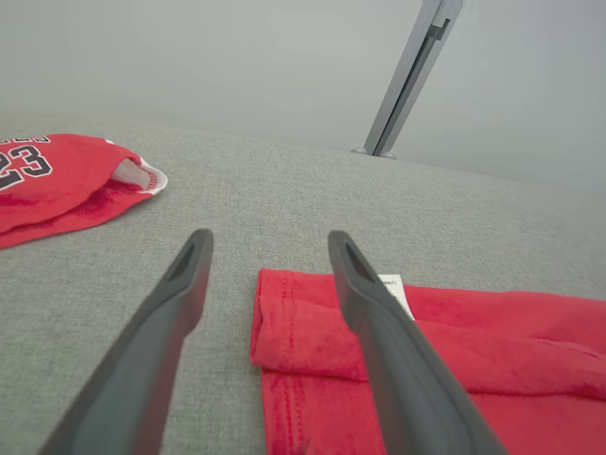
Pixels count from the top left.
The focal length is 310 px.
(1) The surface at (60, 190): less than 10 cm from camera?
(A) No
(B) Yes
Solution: A
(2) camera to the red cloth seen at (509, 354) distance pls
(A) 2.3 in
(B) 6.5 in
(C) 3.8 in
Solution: B
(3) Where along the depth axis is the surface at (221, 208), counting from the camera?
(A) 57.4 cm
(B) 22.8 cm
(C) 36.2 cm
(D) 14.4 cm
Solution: B
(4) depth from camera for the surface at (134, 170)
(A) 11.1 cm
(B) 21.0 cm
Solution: B
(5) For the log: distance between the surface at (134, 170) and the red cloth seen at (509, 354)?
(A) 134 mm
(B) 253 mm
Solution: B
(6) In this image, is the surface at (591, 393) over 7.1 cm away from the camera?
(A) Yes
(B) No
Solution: A
